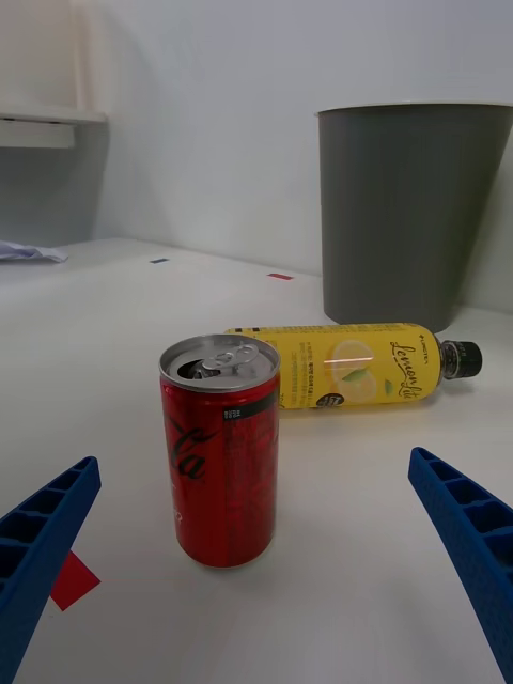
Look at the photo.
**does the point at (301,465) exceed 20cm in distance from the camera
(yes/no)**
yes

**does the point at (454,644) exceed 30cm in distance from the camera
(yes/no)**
no

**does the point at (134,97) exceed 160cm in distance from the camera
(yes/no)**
no

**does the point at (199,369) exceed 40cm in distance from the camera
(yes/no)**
no

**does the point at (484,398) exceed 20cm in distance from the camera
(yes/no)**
yes

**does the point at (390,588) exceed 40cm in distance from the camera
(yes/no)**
no

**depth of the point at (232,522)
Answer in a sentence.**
Measured from the camera, the point at (232,522) is 18.7cm away.

